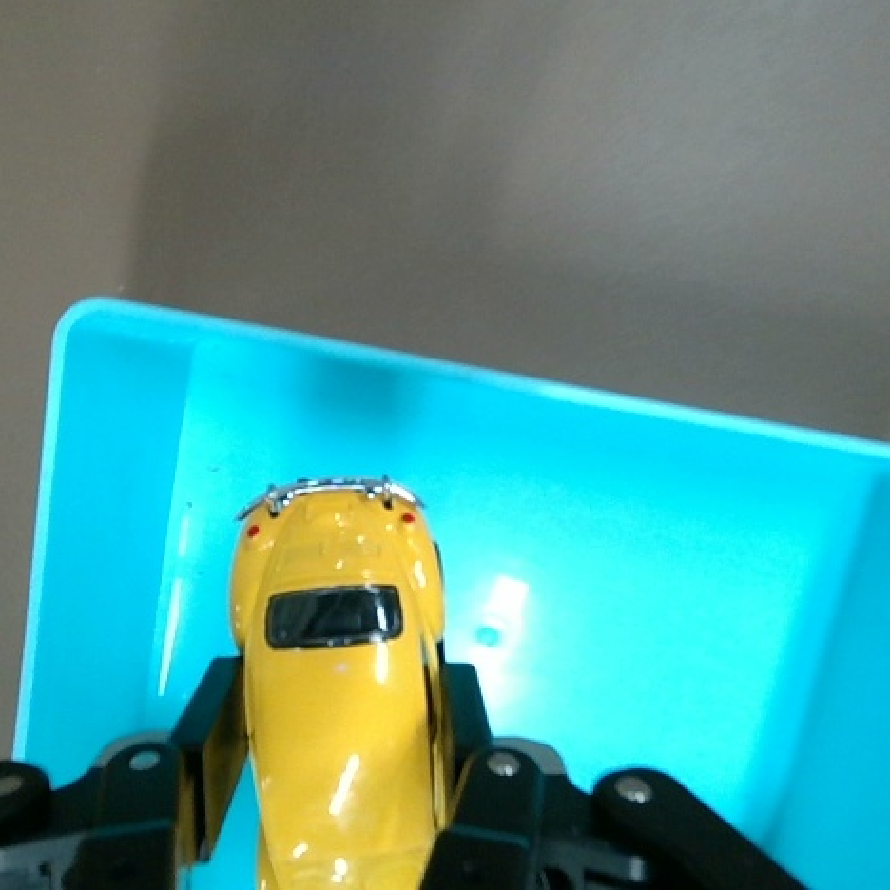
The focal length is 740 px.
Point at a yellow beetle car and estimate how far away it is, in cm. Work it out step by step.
Pixel: (335, 575)
Edges: (245, 690), (439, 680)
Span in the image = √((439 − 245)² + (690 − 680)²) = 194 px
Real span ≈ 3.8 cm
Distance from the camera = focal length × real span / span in the image = 740 × 3.8 / 194 = 14.5 cm
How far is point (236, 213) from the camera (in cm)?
30.5
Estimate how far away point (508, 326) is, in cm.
30.8
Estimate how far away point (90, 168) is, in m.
0.30
